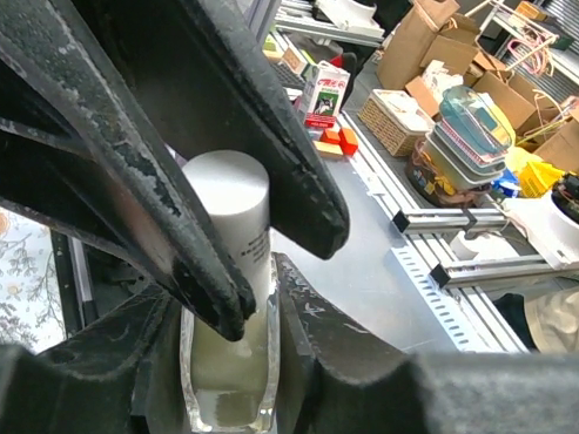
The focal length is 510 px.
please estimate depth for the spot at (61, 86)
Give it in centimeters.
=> 6.6 cm
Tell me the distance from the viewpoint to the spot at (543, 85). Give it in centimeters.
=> 381.2 cm
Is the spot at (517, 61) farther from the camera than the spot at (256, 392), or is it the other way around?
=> The spot at (517, 61)
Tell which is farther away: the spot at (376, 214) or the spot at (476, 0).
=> The spot at (476, 0)
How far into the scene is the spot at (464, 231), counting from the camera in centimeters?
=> 91.5 cm
